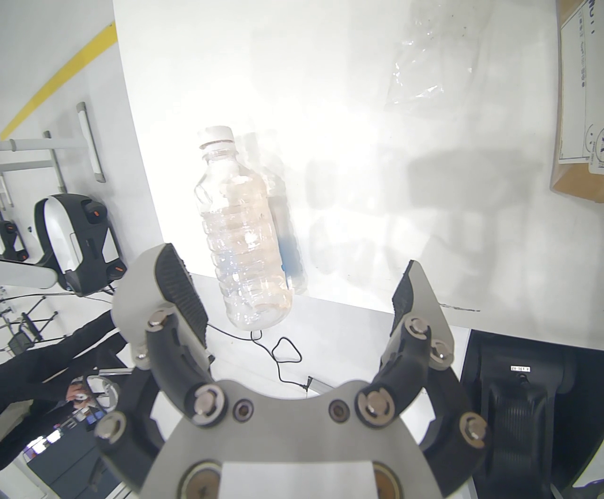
* **range the spot at pixel (78, 442) to the spot at pixel (64, 171) (metres):** 3.947
* **estimated depth of the spot at pixel (331, 270) (metres):** 0.221
* **distance from camera to the spot at pixel (64, 171) (metres):** 1.649
* **dist the spot at pixel (484, 478) to the spot at pixel (280, 88) (metres):** 0.895
* **estimated depth of the spot at pixel (78, 442) (metres):** 2.958
* **d(the spot at pixel (255, 210), the spot at pixel (182, 81)) (metres):** 0.169
* **more distant of the spot at pixel (182, 81) / the spot at pixel (484, 478):** spot at pixel (484, 478)
